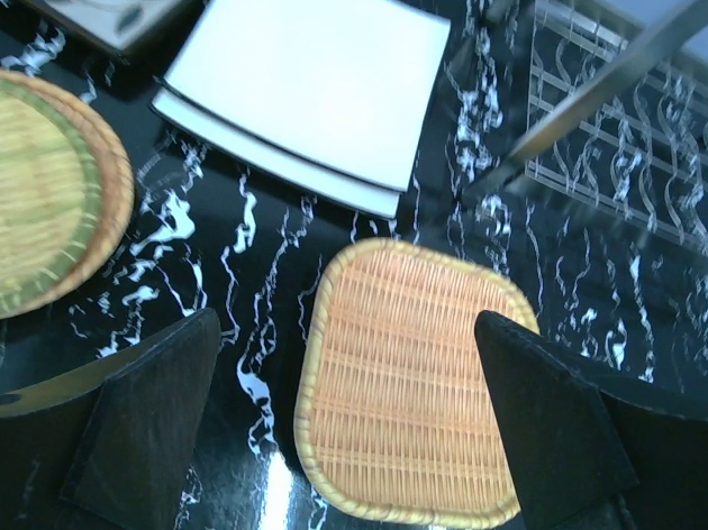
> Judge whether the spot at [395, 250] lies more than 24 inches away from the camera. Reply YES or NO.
NO.
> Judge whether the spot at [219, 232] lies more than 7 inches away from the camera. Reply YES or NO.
YES.
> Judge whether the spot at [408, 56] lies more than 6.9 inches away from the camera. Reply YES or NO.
YES.
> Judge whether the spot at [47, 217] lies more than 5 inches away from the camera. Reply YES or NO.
YES.
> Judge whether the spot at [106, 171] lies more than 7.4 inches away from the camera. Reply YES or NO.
YES.
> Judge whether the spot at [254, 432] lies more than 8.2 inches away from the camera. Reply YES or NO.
YES.
